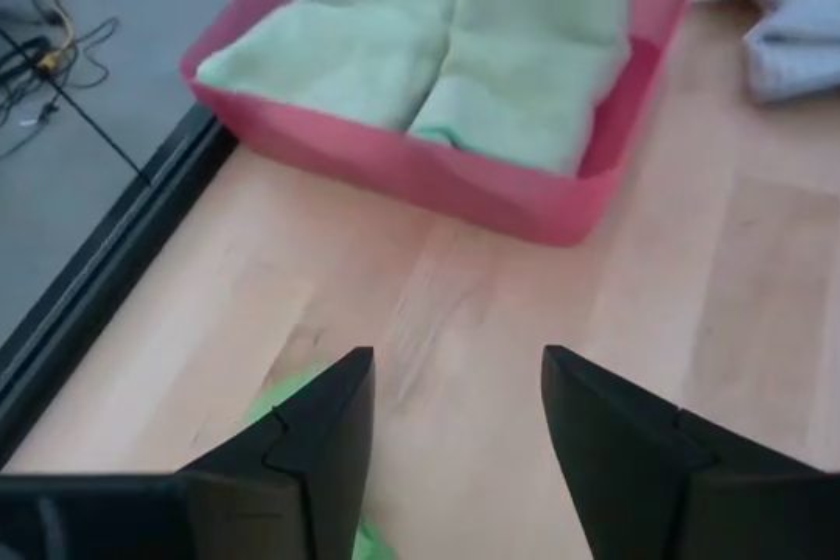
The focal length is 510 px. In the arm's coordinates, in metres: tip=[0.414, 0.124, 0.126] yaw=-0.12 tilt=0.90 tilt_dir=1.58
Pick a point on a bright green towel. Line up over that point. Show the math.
Bright green towel: pixel (339, 56)
Going straight down, the gripper lands at: (487, 478)
Offset right in the picture ≈ -0.070 m
Offset up in the picture ≈ 0.242 m
Picture right, in the arm's axes = (cos(yaw), sin(yaw)) = (cos(-0.12), sin(-0.12)) = (0.993, -0.120)
Picture up, in the arm's axes = (-sin(yaw), cos(yaw)) = (0.120, 0.993)
Move = offset right * picture right + offset up * picture up = -0.070 * (0.993, -0.120) + 0.242 * (0.120, 0.993) = (-0.040, 0.249) m
Target = tip + move = (0.414, 0.124) + (-0.040, 0.249) = (0.374, 0.373) m
Distance to move = sqrt((-0.040)^2 + 0.249^2) = 0.252 m
Already lined up (within 0.02 m)? 0.252 >= 0.02, so no
